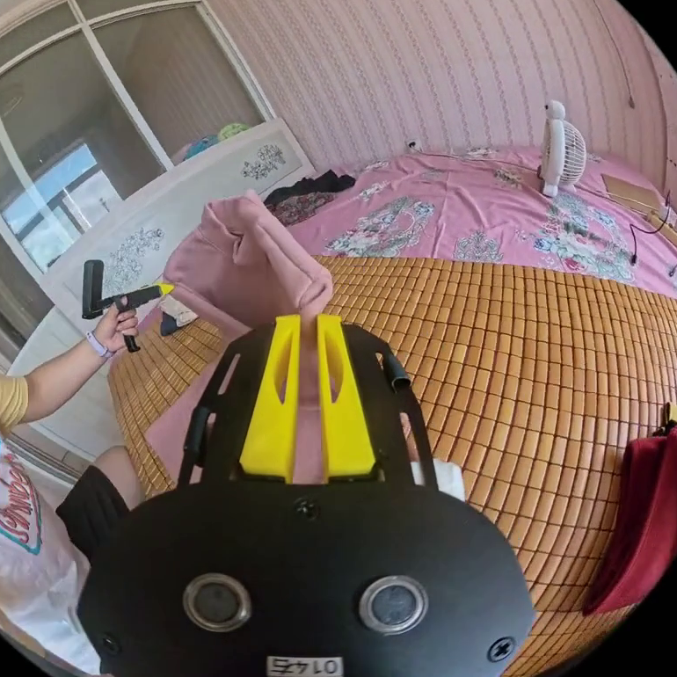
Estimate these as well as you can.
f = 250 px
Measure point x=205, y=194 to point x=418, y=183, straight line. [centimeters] Roughly 111.6 centimeters in a straight line.
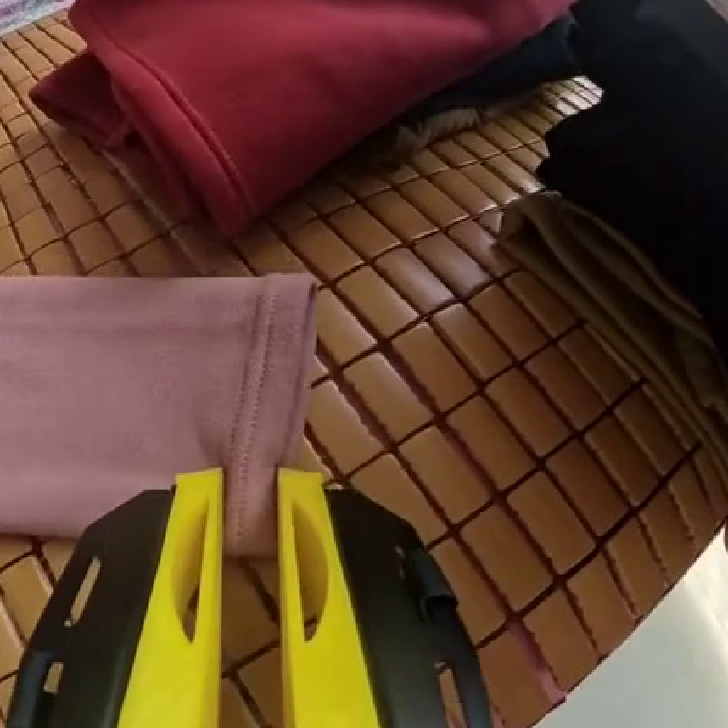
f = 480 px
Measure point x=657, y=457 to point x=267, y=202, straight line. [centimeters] Roughly 21.0 centimeters in a straight line.
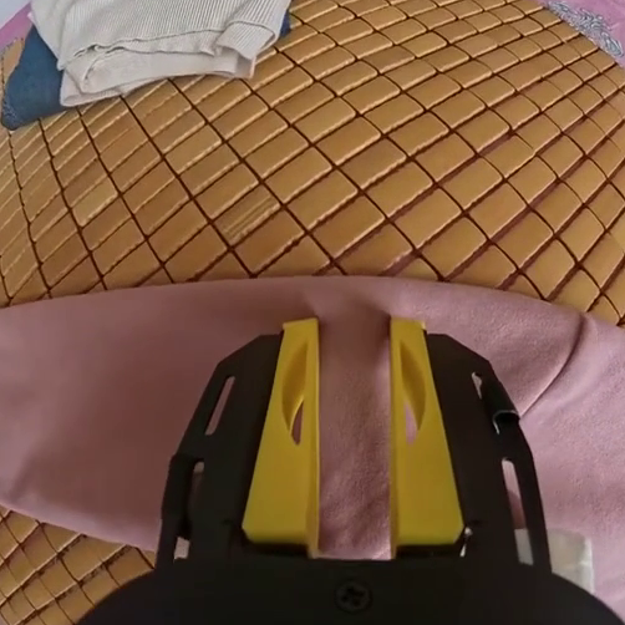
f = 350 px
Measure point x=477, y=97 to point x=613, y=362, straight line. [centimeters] Roughly 20.2 centimeters in a straight line.
